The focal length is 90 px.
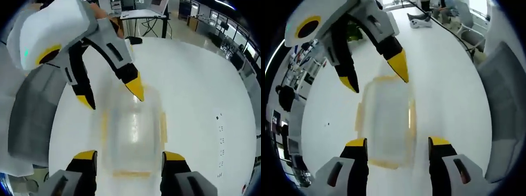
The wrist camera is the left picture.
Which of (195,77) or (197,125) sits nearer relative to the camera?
(197,125)

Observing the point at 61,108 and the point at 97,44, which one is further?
the point at 61,108

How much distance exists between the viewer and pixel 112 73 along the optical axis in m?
0.33

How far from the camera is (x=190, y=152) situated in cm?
17.9

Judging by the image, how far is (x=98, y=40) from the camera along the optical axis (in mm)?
83

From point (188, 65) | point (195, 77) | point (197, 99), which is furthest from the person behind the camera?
point (188, 65)

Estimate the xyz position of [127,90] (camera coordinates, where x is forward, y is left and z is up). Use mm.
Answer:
(284, 10, 23)

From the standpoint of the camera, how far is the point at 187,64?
337 mm

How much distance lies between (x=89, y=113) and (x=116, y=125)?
0.09m

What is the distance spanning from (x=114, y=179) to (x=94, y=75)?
345 mm

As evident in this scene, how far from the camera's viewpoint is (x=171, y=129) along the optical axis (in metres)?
0.22

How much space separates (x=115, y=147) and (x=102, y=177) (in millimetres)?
94

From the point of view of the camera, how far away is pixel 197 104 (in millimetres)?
244

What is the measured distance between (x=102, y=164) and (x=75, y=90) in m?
0.18

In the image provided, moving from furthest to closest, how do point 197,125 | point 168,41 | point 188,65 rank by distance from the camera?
1. point 168,41
2. point 188,65
3. point 197,125

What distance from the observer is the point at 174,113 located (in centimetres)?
23.8

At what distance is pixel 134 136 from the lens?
0.22 m

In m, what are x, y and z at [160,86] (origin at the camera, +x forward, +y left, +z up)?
(0.284, -0.093, 0.037)

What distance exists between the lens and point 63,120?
247mm

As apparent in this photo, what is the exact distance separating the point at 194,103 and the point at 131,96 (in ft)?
0.66

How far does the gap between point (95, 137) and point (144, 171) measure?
15.5cm

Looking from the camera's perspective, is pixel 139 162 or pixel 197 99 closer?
pixel 139 162

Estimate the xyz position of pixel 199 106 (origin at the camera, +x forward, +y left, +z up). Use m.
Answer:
(0.240, -0.224, -0.023)
